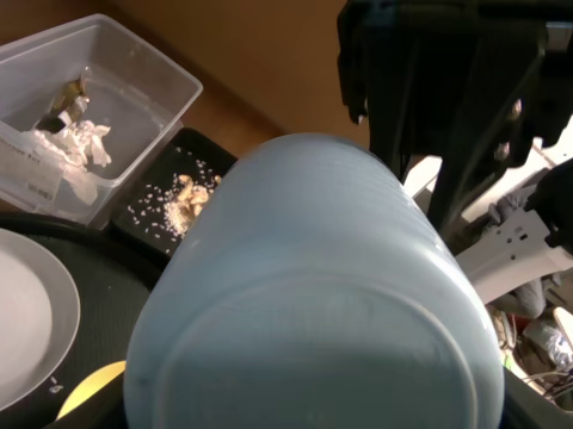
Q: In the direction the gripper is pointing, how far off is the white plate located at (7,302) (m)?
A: 0.224 m.
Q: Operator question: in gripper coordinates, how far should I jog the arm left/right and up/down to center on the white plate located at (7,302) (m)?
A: Left: 0.299 m, then down: 0.166 m.
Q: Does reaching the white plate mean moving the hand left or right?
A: Left.
